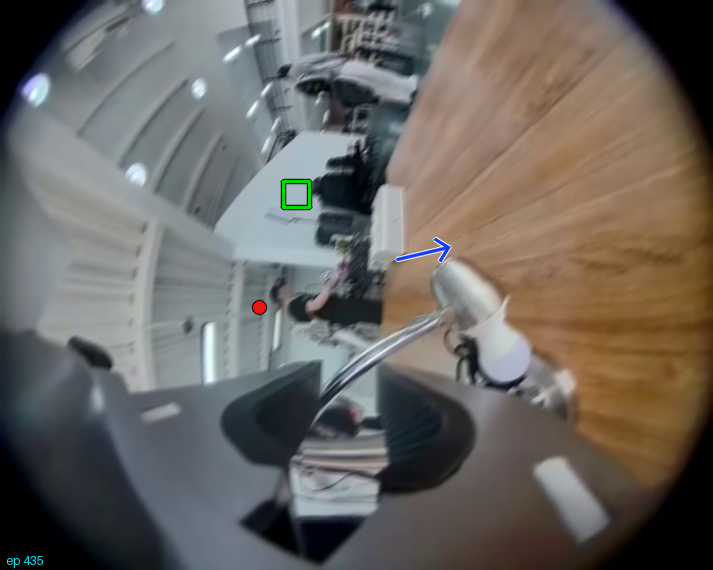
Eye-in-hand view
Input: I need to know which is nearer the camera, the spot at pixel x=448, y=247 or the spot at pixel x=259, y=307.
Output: The spot at pixel x=448, y=247.
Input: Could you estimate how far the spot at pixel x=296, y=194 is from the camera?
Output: About 10.9ft.
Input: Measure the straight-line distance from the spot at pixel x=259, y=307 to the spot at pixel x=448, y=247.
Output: About 16.0ft.
